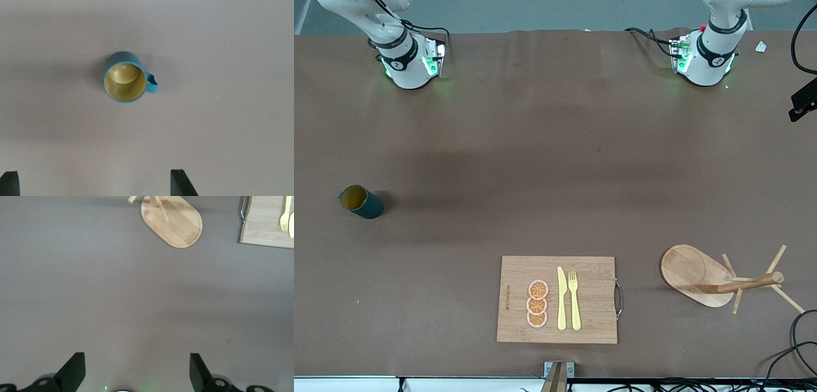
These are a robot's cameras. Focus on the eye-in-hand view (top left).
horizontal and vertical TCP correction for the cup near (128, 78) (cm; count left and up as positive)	-5.0, 2.0
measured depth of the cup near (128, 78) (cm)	56.9
